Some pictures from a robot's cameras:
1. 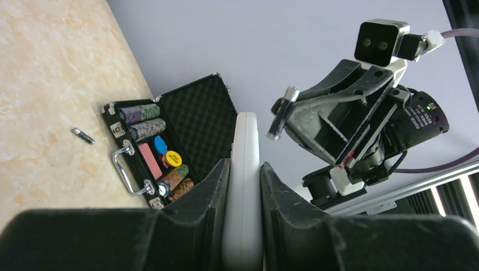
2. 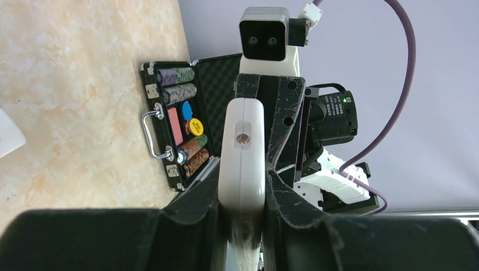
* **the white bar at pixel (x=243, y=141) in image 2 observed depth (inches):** 4
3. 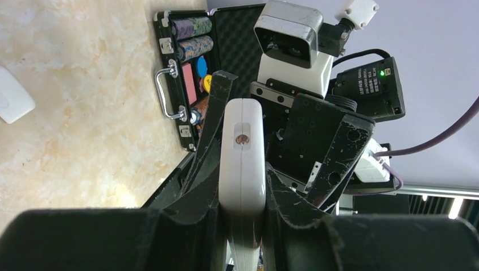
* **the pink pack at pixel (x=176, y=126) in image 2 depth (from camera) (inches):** 23
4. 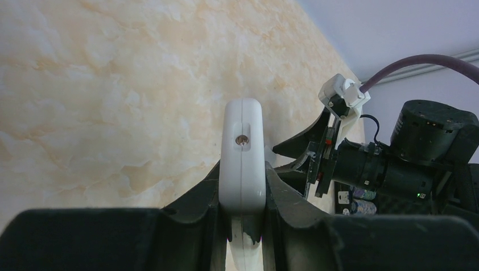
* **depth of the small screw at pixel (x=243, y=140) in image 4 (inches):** 4
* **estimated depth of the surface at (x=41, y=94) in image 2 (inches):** 12
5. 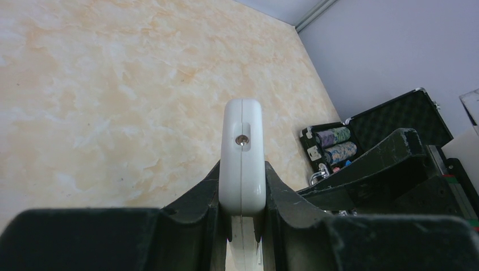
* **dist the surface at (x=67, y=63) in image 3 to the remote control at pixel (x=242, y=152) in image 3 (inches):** 13
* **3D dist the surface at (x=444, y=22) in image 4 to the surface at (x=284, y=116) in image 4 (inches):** 22
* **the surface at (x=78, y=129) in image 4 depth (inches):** 8
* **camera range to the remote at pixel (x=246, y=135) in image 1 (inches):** 7
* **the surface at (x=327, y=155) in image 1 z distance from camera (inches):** 9
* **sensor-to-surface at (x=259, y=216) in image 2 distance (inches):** 4
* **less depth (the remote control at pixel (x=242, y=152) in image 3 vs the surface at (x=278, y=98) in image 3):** remote control at pixel (x=242, y=152) in image 3
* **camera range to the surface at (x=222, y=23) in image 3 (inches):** 25
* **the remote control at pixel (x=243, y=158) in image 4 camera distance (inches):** 4
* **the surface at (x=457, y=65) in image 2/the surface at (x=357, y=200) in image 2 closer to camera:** surface at (x=357, y=200) in image 2
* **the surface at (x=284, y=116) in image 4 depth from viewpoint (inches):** 18
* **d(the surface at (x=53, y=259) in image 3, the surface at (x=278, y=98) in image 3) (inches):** 7
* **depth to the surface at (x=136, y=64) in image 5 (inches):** 14
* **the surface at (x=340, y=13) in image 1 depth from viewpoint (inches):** 30
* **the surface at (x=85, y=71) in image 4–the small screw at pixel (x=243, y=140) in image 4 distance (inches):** 8
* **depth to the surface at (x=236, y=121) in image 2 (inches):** 4
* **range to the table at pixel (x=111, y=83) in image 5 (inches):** 13
